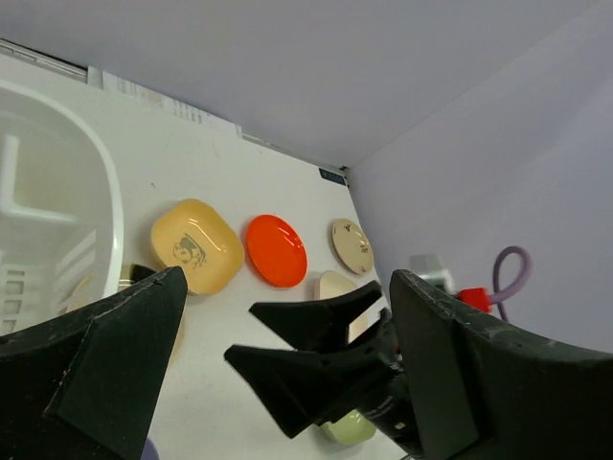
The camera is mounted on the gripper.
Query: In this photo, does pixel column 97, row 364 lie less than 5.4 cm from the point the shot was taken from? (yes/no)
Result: no
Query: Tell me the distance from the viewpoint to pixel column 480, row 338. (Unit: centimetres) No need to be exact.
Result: about 8 cm
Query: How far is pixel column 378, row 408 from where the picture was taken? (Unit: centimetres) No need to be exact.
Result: about 29 cm
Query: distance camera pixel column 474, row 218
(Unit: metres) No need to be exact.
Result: about 0.88 m
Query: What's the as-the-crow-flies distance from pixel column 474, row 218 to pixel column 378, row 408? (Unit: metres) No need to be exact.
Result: about 0.70 m
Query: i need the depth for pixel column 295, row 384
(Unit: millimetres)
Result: about 274 mm
